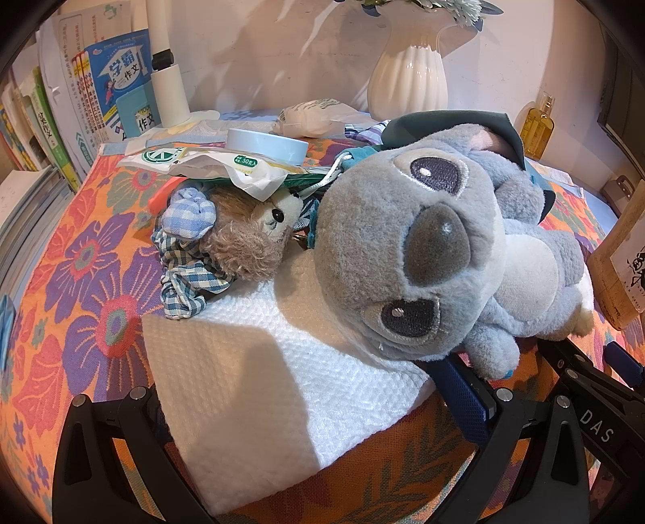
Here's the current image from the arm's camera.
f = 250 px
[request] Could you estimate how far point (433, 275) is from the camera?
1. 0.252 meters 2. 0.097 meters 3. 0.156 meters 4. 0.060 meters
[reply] 4. 0.060 meters
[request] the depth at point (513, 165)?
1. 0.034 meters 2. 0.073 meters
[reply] 2. 0.073 meters
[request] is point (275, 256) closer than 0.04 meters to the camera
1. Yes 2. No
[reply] 2. No
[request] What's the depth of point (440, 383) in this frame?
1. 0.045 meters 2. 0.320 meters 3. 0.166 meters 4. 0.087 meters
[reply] 4. 0.087 meters
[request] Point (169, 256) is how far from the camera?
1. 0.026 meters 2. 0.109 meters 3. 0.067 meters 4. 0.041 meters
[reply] 2. 0.109 meters
